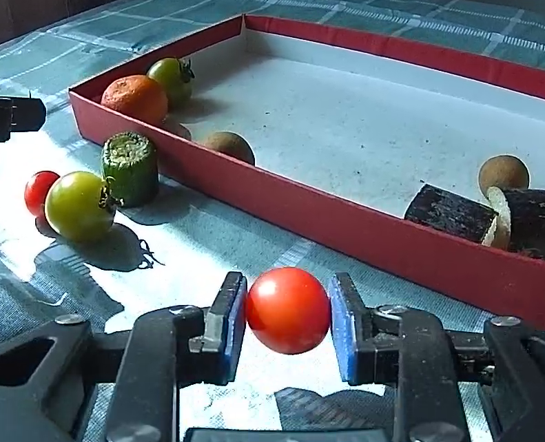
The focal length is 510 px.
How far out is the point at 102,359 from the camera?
88 mm

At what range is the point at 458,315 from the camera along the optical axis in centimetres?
19.5

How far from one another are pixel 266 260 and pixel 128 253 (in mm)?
66

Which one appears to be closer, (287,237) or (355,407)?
(355,407)

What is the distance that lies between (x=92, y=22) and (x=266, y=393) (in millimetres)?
546

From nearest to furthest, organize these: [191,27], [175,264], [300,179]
[175,264], [300,179], [191,27]

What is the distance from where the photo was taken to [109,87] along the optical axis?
0.32m

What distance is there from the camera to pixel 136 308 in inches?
8.16

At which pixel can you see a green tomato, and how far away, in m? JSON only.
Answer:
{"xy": [79, 204], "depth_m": 0.230}

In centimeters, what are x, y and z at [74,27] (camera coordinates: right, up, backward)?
(-24.1, 22.7, -55.7)

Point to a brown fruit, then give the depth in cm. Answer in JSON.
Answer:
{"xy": [227, 146], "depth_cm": 26.0}

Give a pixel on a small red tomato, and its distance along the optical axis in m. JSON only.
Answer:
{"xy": [41, 191], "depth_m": 0.250}

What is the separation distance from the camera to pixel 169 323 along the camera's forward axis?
90 mm

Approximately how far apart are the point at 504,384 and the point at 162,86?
31.0 cm

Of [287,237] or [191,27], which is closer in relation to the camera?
[287,237]

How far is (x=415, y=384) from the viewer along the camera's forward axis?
2.81 inches

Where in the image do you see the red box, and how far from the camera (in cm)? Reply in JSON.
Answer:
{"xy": [327, 234], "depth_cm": 22.5}

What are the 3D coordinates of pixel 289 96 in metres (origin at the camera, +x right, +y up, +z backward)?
(0.012, 0.088, -0.359)

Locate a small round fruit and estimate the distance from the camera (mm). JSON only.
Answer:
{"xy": [503, 173], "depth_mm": 235}

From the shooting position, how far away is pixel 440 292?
0.666 feet

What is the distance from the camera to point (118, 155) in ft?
0.86

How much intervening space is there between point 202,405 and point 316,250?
0.09 meters
